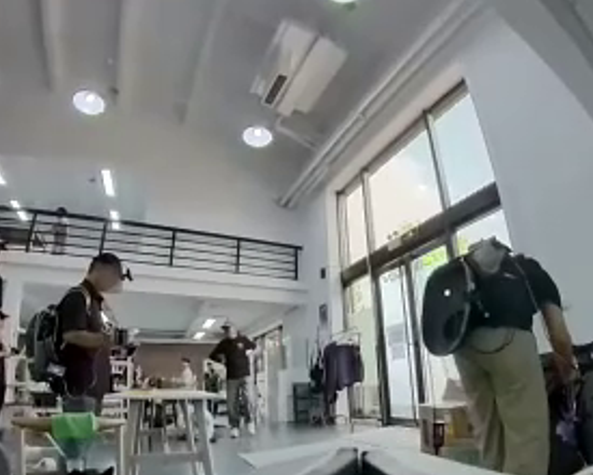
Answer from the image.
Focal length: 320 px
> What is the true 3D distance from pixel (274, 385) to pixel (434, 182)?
roughly 535 cm
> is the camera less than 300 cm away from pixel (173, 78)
no
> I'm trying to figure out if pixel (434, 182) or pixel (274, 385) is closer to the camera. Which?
pixel (434, 182)
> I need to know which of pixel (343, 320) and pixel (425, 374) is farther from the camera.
pixel (343, 320)
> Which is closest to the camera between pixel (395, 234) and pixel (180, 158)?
pixel (395, 234)
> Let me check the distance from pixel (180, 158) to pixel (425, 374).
roughly 628 cm
